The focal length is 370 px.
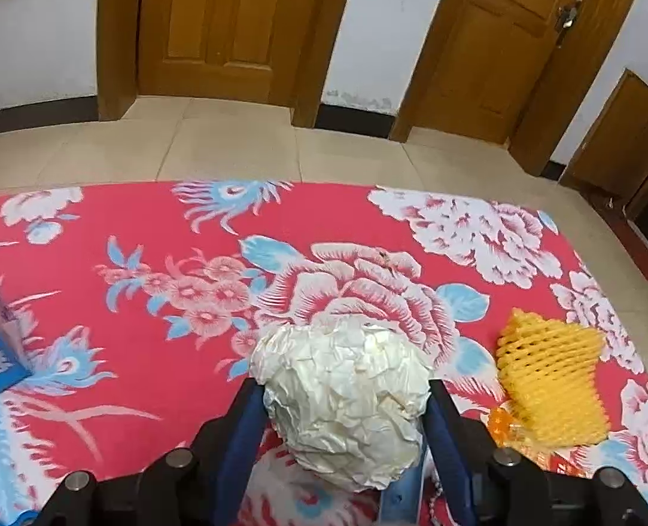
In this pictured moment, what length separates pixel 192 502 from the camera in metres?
0.06

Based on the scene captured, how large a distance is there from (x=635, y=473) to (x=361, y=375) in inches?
9.00

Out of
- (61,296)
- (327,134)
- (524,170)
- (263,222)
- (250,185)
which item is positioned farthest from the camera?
(524,170)

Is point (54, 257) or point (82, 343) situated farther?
point (54, 257)

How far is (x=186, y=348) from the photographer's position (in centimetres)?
16.8

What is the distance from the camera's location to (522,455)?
6.7cm

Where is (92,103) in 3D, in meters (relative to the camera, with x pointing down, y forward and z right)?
(-0.721, 1.277, -1.023)

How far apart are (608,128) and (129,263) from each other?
2.40m

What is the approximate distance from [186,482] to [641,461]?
28.0cm

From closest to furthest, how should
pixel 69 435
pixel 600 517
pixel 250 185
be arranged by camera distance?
pixel 600 517 < pixel 69 435 < pixel 250 185

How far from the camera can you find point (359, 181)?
4.418ft

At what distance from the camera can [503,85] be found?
1726 millimetres

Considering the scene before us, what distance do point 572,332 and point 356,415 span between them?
6.66 inches

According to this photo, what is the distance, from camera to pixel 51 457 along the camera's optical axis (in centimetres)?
11.2

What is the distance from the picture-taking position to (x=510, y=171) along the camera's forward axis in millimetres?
1793

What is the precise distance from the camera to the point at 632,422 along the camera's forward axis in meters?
0.18

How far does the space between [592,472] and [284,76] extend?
175.2 cm

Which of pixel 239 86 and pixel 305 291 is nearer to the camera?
pixel 305 291

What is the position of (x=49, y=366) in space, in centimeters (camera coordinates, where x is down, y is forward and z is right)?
(4.8, 14.1, -13.8)

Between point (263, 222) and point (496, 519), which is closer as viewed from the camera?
point (496, 519)

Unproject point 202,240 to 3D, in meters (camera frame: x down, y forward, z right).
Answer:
(-0.015, 0.219, -0.075)

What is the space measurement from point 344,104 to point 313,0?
0.51 metres

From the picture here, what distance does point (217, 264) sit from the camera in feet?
0.68
